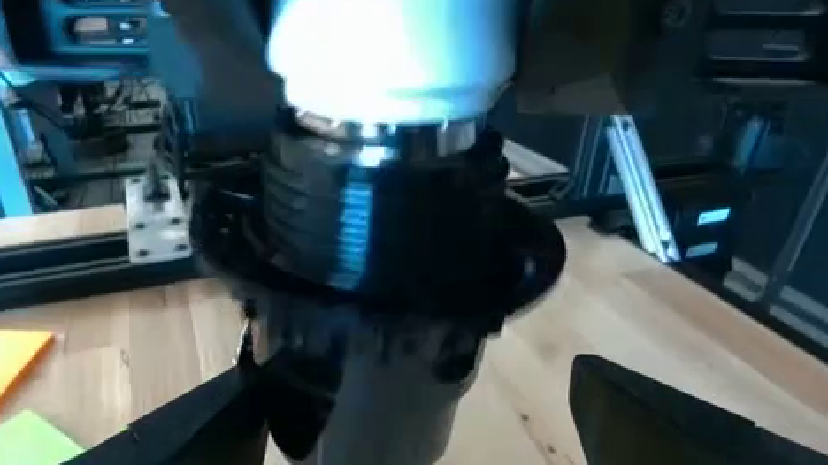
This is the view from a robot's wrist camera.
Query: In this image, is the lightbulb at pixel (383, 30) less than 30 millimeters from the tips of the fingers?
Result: No.
